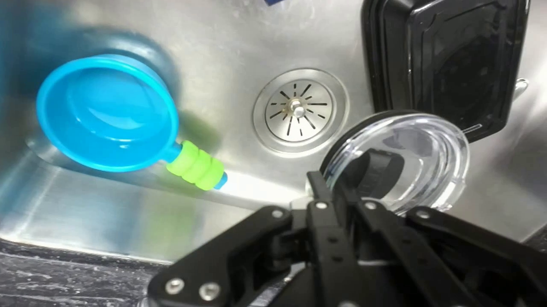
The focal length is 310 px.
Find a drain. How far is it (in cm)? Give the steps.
Position in the image: (301, 101)
Endpoints: (254, 110), (344, 110)
Apparent span = 344 - 254 = 90 px
Real span ≈ 10.8 cm
Distance = focal length · real span / apparent span = 310 · 10.8 / 90 = 37.2 cm
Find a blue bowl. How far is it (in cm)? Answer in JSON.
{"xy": [107, 110], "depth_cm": 32.4}
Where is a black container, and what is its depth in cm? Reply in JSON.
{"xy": [443, 44], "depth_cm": 28.2}
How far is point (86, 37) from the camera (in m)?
0.284
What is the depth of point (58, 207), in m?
0.271
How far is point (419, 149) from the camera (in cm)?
17.8
